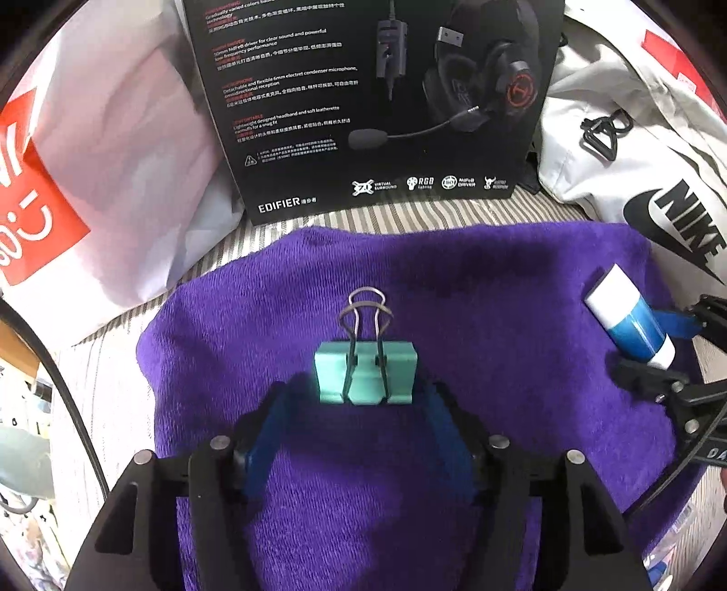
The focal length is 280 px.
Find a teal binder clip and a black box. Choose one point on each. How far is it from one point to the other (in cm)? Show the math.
Teal binder clip: at (357, 372), depth ≈ 11.2 cm
Black box: at (346, 103), depth ≈ 11.8 cm
Gap in the image plane ≈ 13.6 cm
Depth gap = 11.8 − 11.2 = 0.6 cm
Straight-line distance = √(gap in the image plane² + depth gap²) = √(13.6² + 0.6²) = 13.6 cm
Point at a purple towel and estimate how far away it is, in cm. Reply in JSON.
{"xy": [357, 512], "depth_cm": 10.0}
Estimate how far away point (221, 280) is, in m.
0.12
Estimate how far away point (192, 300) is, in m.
0.12
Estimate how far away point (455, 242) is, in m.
0.13
